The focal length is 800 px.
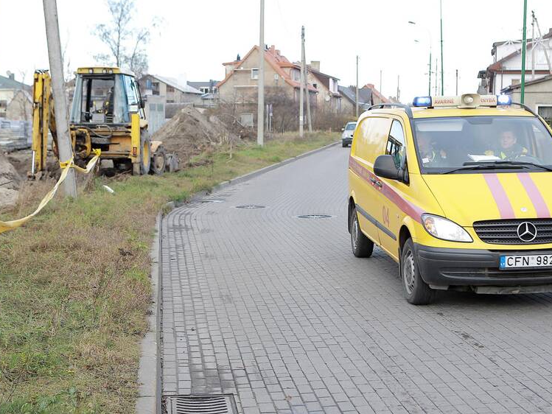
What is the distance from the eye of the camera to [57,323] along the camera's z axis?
6494 mm

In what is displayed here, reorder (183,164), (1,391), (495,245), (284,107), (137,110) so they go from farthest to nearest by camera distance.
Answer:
(284,107)
(183,164)
(137,110)
(495,245)
(1,391)

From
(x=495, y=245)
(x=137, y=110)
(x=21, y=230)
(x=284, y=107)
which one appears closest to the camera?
(x=495, y=245)

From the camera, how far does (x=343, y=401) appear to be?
5.33m

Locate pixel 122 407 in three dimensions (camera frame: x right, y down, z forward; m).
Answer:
(-0.93, 1.22, 4.87)

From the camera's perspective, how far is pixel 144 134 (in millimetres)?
22563

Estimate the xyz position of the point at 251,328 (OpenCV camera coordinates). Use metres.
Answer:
(-0.22, 1.11, 7.34)

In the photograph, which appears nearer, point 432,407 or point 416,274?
point 432,407

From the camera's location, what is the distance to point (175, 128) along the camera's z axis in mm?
42831

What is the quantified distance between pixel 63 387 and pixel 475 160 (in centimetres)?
509

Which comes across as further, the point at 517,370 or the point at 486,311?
the point at 486,311

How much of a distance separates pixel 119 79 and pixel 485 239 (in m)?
15.9

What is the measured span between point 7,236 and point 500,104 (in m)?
6.47

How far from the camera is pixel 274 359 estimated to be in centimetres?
637

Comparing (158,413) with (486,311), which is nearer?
(158,413)

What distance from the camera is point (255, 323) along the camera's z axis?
7.50m

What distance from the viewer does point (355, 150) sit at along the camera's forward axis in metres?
11.6

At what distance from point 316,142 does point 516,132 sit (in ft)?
151

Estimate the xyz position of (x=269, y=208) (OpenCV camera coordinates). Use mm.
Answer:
(-144, 40, 17329)

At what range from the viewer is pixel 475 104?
939cm

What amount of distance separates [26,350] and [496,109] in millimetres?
6028

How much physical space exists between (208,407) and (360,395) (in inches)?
40.5

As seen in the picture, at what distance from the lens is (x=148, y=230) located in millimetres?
12333
